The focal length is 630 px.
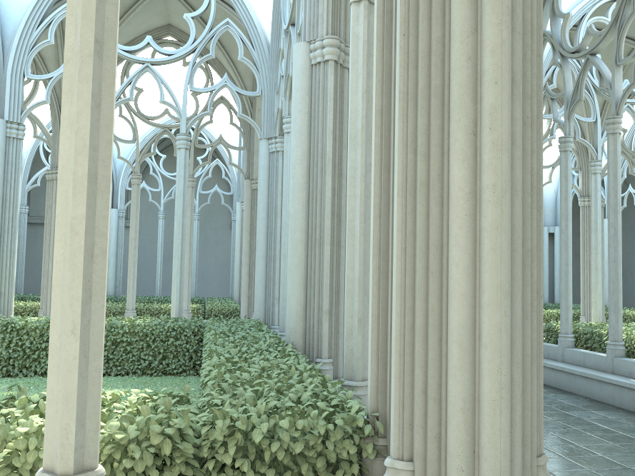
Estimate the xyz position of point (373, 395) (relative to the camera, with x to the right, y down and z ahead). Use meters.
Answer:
(0.28, 0.78, 3.13)

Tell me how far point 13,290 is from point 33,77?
11.6ft

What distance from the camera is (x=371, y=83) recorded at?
5.09m

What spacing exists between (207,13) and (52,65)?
3787 mm

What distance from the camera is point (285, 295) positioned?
944cm

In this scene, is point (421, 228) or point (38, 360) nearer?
point (421, 228)

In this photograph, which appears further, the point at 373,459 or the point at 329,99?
the point at 329,99

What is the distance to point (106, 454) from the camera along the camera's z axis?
9.36 feet

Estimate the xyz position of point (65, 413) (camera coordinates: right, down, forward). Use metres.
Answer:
(-0.96, 0.67, 2.44)

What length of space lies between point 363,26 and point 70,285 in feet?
11.3

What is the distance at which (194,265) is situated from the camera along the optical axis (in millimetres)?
23713

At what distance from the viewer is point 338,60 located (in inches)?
256

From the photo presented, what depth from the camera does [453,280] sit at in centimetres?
263

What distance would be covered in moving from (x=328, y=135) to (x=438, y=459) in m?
4.26

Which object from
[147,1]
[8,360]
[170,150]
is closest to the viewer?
[8,360]

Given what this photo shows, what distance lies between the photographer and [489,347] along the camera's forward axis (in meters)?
2.52

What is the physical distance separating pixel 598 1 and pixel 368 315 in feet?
34.8

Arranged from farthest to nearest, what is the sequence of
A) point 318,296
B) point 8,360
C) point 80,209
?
1. point 8,360
2. point 318,296
3. point 80,209

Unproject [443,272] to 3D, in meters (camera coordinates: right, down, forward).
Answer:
(0.54, 0.15, 2.67)

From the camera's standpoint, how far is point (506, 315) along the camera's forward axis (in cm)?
253

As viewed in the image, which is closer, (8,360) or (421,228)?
(421,228)

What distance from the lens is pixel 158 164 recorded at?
27894 mm

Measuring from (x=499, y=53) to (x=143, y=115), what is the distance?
13991 millimetres
